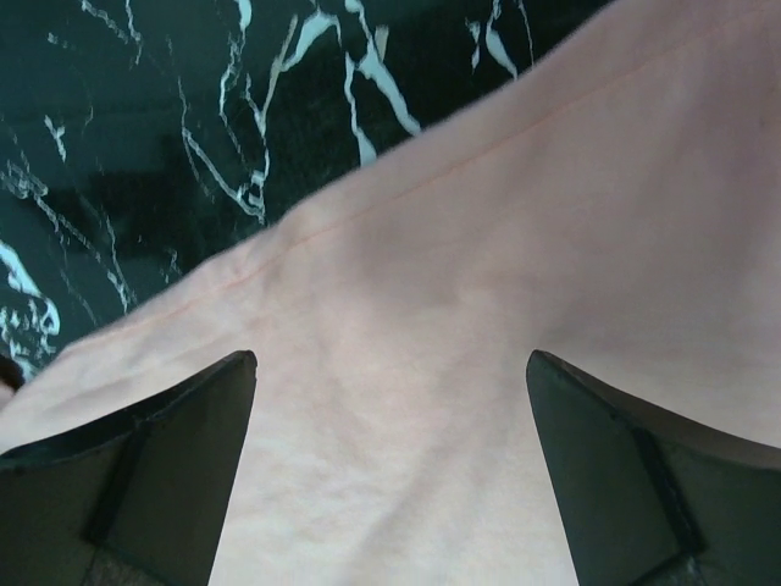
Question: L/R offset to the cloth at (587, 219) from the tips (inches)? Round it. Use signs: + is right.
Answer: 2

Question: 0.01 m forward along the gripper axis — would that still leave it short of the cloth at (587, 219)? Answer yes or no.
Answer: yes

